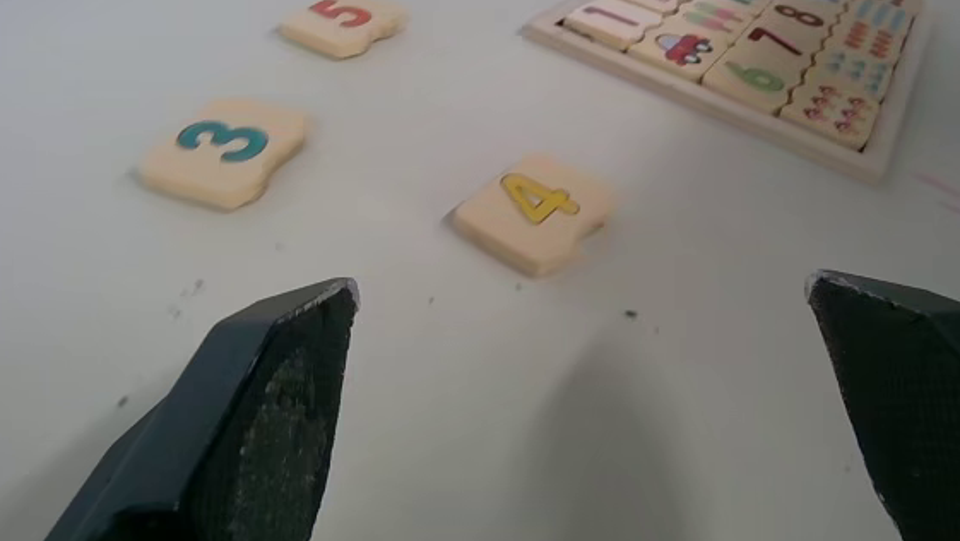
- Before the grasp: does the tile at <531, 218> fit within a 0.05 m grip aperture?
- Yes
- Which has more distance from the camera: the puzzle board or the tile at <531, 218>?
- The puzzle board
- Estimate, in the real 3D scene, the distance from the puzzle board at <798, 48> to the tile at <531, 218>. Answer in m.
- Approx. 0.158 m
